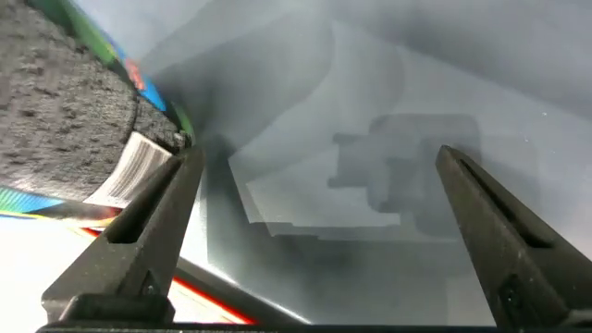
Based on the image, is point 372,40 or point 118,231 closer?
point 118,231

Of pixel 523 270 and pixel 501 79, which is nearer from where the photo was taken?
pixel 523 270

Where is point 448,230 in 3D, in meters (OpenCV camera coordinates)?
(0.066, 0.028, 0.133)

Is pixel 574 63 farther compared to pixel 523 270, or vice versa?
pixel 574 63

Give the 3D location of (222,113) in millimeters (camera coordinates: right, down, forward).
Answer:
(-36, -27, 149)

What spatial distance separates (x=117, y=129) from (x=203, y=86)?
0.206ft

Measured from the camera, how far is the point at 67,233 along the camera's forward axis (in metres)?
0.141

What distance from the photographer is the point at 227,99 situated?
151mm

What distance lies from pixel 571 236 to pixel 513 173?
0.111ft

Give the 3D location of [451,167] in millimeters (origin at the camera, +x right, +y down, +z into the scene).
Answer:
(59, 0, 116)

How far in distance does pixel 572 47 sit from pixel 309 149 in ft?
0.474

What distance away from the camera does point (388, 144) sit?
0.143 metres

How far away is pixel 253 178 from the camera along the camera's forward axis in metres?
0.139

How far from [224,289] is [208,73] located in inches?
4.13

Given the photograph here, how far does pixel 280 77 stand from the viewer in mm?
154

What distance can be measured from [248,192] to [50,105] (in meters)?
0.077

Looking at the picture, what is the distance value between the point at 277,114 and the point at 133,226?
8.4cm

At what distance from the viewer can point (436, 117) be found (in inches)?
5.76

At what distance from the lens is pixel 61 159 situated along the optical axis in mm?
90

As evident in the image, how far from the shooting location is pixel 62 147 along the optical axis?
0.088 metres

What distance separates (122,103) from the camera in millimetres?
99
